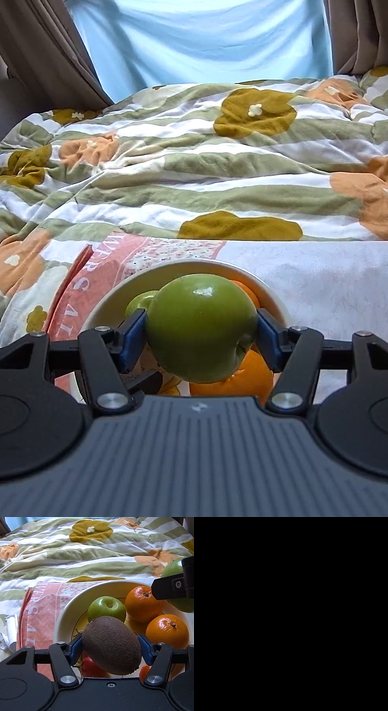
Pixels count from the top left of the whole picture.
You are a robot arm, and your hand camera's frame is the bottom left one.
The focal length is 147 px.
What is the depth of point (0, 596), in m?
0.520
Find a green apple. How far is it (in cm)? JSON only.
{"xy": [106, 608], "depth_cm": 18.8}
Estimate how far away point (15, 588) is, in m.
0.558
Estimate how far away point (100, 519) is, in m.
1.040
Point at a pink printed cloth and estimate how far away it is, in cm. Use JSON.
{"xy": [42, 609], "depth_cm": 24.5}
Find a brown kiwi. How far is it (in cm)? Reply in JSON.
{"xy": [111, 645], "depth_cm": 11.6}
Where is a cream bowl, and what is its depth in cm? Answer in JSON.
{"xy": [62, 618], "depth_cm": 19.9}
